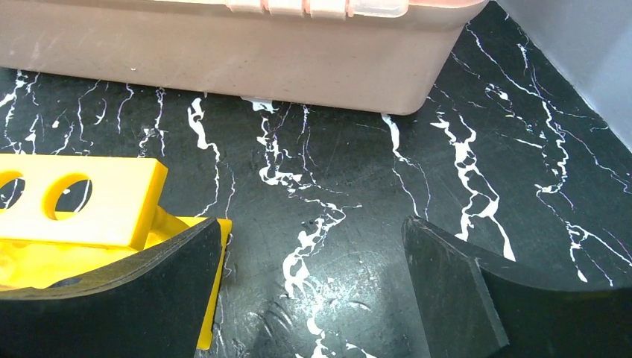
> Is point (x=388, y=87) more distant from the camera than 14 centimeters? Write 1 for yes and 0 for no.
1
